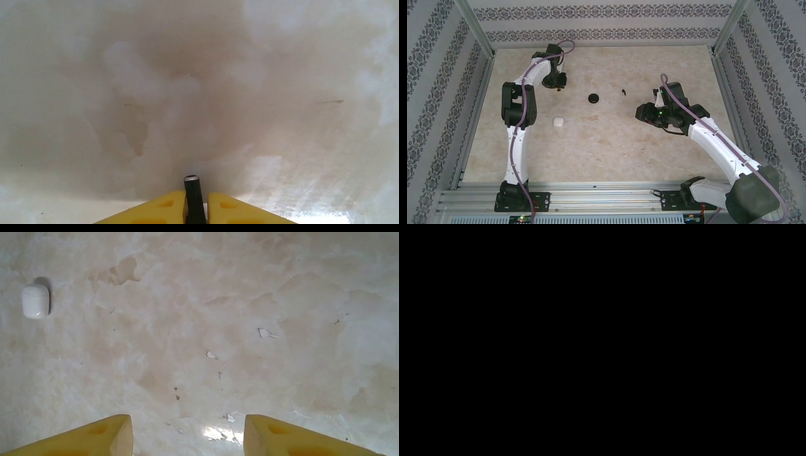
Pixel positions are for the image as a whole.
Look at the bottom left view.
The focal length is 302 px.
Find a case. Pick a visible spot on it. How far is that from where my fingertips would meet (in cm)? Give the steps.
Where the fingertips would meet: at (188, 429), depth: about 9.3 cm
Case: at (36, 302), depth: about 37.8 cm
Ahead = object depth - fingertip depth = 37.8 - 9.3 = 28.5 cm
Right of the fingertips: about -19.1 cm
Down from the fingertips: about -5.2 cm
Distance = sqrt(ahead^2 + right^2 + down^2) = sqrt(28.5^2 + (-19.1)^2 + (-5.2)^2) = 34.7 cm
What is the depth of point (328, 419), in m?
0.21
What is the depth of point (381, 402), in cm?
18.9
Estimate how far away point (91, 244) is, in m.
0.34
